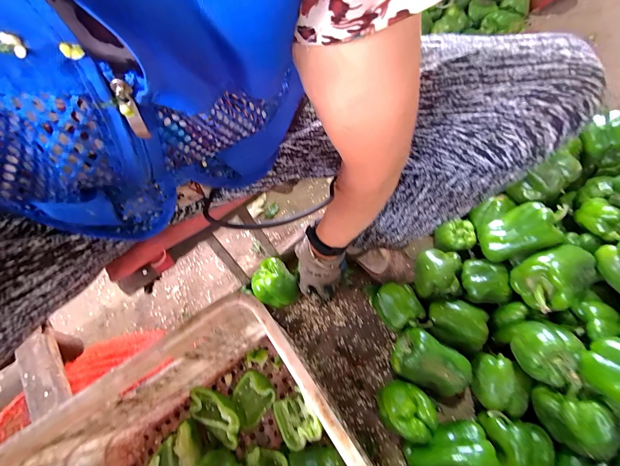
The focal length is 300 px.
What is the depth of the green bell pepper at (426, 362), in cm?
53.0
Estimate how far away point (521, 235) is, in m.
0.505
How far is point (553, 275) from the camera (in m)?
0.463
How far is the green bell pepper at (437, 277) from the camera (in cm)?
58.0
